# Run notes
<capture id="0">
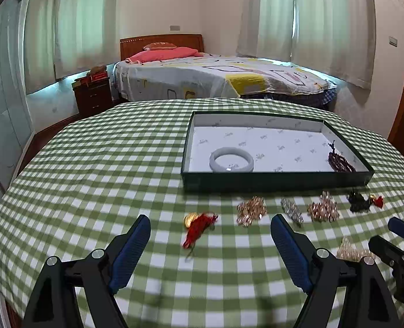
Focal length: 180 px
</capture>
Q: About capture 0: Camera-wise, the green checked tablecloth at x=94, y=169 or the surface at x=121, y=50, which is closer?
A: green checked tablecloth at x=94, y=169
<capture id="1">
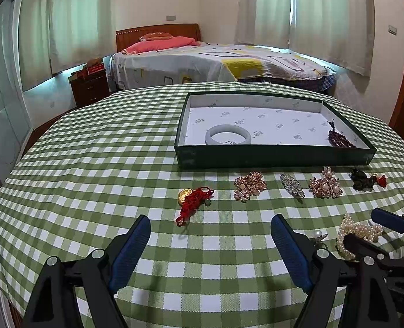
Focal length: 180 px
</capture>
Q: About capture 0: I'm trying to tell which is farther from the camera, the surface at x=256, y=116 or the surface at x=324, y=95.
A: surface at x=324, y=95
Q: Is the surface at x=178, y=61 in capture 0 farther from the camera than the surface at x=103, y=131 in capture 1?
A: yes
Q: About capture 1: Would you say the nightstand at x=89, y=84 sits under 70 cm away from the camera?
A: no
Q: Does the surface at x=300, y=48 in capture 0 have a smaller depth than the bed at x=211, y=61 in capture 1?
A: no
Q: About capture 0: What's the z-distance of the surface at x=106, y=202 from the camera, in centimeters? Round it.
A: 22
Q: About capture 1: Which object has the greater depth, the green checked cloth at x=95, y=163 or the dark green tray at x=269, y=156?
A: green checked cloth
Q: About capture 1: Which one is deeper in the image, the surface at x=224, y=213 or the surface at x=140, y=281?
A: surface at x=224, y=213
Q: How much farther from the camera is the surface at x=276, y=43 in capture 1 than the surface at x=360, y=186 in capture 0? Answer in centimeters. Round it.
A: 128
